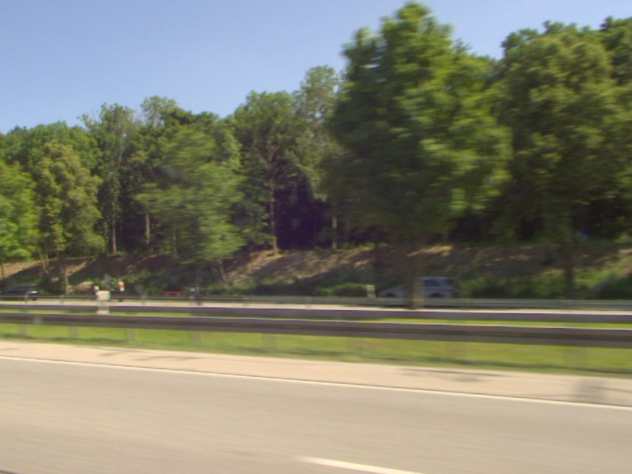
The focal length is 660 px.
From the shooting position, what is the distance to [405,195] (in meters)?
22.4

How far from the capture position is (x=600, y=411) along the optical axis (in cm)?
793

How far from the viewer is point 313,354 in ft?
43.6

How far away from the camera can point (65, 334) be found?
63.2ft

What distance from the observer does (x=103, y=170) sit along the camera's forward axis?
77.2 m

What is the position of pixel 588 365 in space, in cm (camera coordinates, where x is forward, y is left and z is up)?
(1352, -528, -244)

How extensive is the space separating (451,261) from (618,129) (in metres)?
19.2

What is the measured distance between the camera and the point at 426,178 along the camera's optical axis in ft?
72.8

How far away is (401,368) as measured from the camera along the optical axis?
1154 centimetres

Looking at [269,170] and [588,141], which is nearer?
[588,141]

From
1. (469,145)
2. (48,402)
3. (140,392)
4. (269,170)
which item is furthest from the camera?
(269,170)

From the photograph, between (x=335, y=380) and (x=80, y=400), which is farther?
(x=335, y=380)

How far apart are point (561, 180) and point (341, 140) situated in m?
21.1

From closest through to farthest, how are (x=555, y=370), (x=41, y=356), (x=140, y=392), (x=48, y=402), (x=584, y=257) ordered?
(x=48, y=402) < (x=140, y=392) < (x=555, y=370) < (x=41, y=356) < (x=584, y=257)

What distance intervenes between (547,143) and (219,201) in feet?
59.5

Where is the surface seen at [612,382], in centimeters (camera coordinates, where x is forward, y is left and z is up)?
(1035, -440, -211)

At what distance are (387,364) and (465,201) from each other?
13342mm

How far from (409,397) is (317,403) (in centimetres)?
138

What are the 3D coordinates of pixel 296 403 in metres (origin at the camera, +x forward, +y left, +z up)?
(8.08, 0.25, -1.98)

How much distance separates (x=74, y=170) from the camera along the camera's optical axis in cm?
6423

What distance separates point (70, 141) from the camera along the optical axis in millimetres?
69832

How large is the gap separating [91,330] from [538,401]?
1476cm

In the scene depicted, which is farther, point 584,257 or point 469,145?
point 584,257
